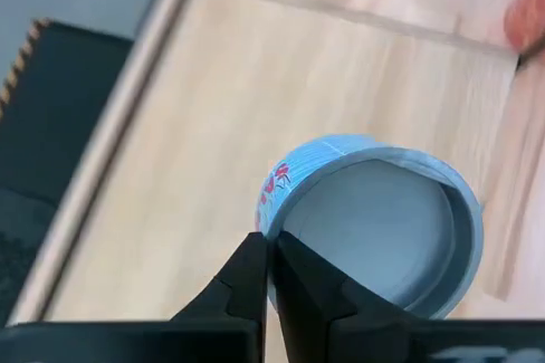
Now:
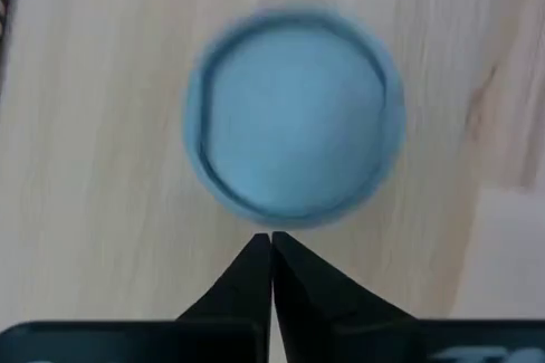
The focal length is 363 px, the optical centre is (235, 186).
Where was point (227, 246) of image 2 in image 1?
hidden
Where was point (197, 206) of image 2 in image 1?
hidden
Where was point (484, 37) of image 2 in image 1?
[485, 176]
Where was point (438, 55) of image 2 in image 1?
hidden
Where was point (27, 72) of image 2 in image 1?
[153, 136]
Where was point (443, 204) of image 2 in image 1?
hidden
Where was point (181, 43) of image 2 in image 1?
[283, 142]
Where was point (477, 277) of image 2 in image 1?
hidden
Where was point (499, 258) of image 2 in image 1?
hidden
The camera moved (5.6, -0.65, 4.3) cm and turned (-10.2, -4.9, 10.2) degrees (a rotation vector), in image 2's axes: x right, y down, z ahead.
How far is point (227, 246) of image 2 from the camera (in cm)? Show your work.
Same point in image 1: hidden, so can't triangulate
Estimated depth ≈ 14.1 cm
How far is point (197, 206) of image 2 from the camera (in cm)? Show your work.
Same point in image 1: hidden, so can't triangulate
Estimated depth ≈ 14.3 cm
